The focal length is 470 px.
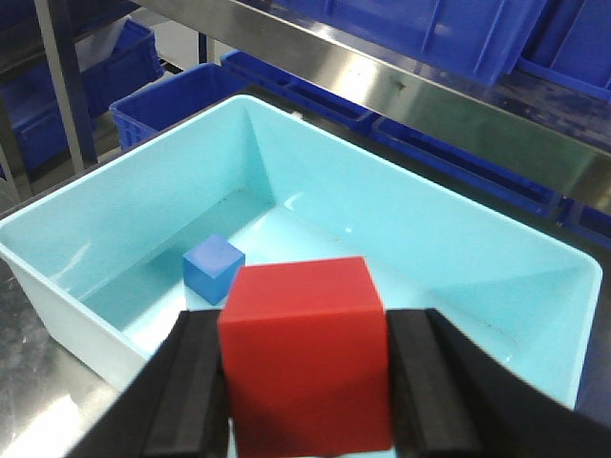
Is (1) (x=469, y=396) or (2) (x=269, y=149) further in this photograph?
(2) (x=269, y=149)

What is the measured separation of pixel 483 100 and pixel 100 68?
1.188 m

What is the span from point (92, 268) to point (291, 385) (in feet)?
0.982

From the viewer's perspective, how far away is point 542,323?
0.350 meters

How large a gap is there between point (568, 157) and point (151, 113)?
33.16 inches

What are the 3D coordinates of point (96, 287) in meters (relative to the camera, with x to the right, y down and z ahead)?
(-0.161, 0.058, 0.364)

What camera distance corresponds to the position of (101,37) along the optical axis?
4.579 feet

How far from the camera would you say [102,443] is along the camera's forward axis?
6.8cm

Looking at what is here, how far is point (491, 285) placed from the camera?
1.220 feet

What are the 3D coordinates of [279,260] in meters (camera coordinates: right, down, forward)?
(-0.024, 0.043, 0.417)

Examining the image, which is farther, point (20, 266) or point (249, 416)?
point (20, 266)

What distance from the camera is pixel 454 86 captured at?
48.7cm

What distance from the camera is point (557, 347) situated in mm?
305

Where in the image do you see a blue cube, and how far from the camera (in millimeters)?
(211, 267), 359 millimeters

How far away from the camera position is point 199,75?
1.107 m

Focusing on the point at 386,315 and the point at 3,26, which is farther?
the point at 3,26

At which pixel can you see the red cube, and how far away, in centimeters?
(307, 357), 9.6 centimeters

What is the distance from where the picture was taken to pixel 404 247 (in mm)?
401

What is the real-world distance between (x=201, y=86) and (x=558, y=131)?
0.865 meters

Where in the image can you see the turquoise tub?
[57, 261]
